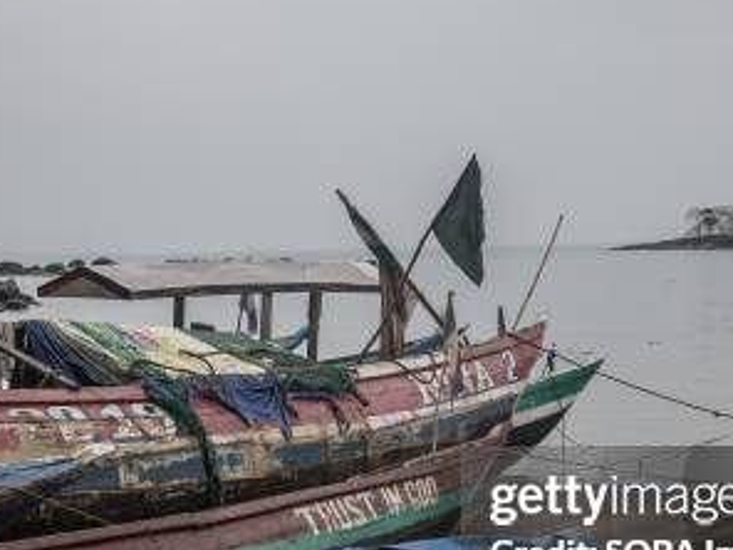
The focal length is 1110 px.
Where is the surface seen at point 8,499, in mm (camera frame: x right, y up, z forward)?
(-2396, -1500, 7233)

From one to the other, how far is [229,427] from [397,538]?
6.50 ft

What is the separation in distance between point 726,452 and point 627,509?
7342 millimetres

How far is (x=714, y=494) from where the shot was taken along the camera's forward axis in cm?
771

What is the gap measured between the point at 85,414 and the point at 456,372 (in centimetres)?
430

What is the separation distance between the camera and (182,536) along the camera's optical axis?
6927 millimetres

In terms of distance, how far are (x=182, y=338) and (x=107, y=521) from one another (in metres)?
2.87

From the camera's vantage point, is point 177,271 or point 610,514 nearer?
point 610,514

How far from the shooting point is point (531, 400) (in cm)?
1345

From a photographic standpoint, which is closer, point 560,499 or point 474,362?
point 560,499

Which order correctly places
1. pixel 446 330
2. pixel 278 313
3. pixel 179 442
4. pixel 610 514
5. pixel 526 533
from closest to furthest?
pixel 526 533
pixel 610 514
pixel 179 442
pixel 446 330
pixel 278 313

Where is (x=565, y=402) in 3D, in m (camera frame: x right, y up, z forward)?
(2.55, -1.65, 14.21)

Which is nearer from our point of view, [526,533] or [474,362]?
[526,533]

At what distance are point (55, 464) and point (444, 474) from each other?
3.25 metres

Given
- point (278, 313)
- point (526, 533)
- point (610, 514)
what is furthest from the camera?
point (278, 313)

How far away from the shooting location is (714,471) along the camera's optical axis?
40.1 feet

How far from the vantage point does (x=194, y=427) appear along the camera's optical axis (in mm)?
9405

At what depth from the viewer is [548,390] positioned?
1376cm

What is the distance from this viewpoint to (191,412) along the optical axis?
31.0ft

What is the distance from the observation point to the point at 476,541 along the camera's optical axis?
19.5 feet

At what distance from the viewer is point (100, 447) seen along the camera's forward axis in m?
8.56

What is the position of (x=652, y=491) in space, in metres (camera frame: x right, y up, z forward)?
(1.95, -1.48, 7.53)

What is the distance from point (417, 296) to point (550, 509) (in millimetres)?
5069
